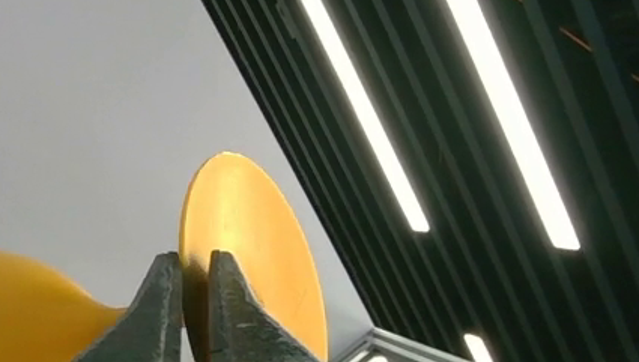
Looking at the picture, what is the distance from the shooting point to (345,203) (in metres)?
3.295

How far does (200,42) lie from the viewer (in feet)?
2.962

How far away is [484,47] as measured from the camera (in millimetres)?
2085

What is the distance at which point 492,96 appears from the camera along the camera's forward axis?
2.152 meters

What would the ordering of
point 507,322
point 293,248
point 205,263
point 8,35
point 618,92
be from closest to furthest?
point 205,263 → point 293,248 → point 8,35 → point 618,92 → point 507,322

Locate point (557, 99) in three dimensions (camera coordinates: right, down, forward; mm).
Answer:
(708, -247, 2123)

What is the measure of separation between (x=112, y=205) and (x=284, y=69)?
235.3 centimetres

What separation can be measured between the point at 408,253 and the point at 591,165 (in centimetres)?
121.0

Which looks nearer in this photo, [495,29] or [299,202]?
[299,202]

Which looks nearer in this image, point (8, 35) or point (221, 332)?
point (221, 332)

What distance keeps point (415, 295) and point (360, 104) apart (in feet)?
3.452

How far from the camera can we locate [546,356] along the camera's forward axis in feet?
8.880

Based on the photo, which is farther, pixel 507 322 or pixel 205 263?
pixel 507 322

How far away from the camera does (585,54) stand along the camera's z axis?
196.4cm

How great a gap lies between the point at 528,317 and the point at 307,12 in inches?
58.95

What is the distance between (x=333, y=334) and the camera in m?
0.996

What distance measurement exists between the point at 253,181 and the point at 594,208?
85.53 inches

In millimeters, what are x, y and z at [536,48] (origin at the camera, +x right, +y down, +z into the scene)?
(636, -398, 2086)

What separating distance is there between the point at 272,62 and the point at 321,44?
1.420 ft

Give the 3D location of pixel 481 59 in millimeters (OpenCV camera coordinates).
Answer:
(486, -375, 2109)

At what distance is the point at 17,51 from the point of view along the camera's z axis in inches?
30.64

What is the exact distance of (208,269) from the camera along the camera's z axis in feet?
0.431

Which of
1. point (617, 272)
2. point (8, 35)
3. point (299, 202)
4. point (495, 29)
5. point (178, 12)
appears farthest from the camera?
point (617, 272)
